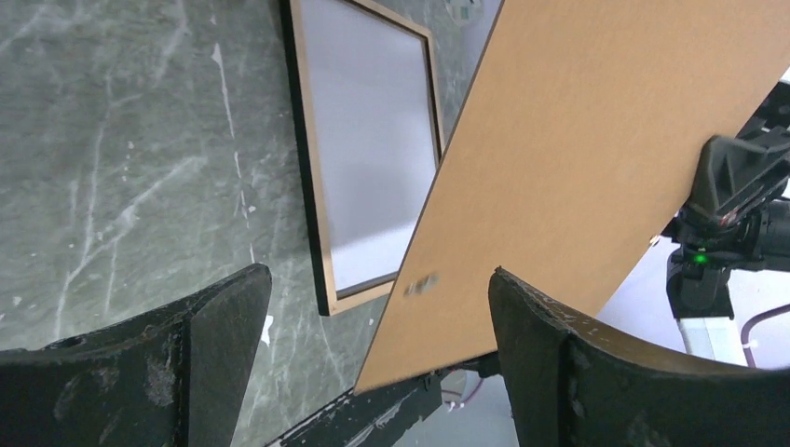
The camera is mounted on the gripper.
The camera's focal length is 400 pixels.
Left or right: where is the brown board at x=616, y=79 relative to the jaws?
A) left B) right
B
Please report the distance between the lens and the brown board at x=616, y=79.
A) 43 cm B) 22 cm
B
